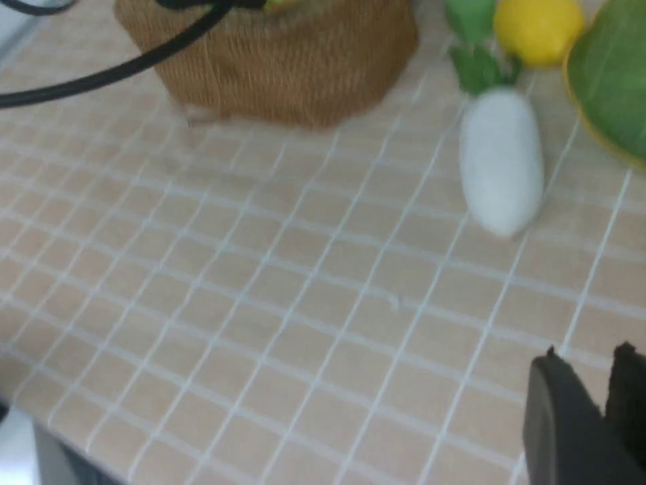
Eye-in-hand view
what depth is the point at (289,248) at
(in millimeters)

The point at (289,248) has a depth from the camera of 500 millimeters.

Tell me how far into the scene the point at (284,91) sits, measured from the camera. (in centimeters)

Seen from the camera, the point at (284,91) lies at a depth of 54 centimeters.

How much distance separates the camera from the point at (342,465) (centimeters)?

The point at (342,465) sits 39 centimeters from the camera.

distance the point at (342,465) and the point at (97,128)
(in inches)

The direct distance between the point at (342,465) and the point at (97,128) works out to 19 inches.

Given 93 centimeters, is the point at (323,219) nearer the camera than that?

yes

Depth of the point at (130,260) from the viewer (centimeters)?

From the lens, the point at (130,260) is about 56 centimeters away.

